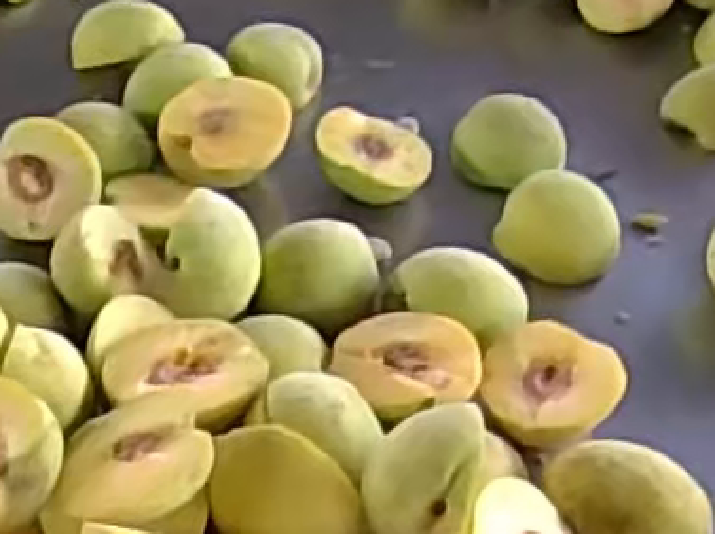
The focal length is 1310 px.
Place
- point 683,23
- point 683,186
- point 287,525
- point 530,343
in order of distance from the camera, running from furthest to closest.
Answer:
point 683,23 > point 683,186 > point 530,343 > point 287,525

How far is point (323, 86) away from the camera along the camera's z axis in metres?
0.69

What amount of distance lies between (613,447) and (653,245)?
0.516ft

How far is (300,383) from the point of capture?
1.585 feet

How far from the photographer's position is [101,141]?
608 millimetres

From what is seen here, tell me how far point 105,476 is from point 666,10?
1.505 ft

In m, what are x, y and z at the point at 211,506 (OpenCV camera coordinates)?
(-0.051, 0.084, 0.457)

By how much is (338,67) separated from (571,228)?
0.18 meters

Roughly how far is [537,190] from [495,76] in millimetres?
123

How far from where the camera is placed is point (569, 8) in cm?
76.3

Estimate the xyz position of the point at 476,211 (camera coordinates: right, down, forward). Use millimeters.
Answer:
(59, -27, 643)

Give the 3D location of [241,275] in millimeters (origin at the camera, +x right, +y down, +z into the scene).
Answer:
(-49, 4, 555)

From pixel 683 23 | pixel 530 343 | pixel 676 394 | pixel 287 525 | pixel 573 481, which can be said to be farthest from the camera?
pixel 683 23

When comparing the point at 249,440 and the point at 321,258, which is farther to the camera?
the point at 321,258

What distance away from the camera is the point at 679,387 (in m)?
0.60

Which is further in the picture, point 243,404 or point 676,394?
point 676,394

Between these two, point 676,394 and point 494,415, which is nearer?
point 494,415

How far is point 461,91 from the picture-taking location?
702mm

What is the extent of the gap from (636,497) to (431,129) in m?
0.26

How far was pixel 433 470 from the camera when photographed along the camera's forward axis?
0.44m

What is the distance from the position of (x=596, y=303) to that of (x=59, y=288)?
244 mm

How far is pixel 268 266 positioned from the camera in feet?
1.87

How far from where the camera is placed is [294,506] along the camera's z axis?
1.471 ft
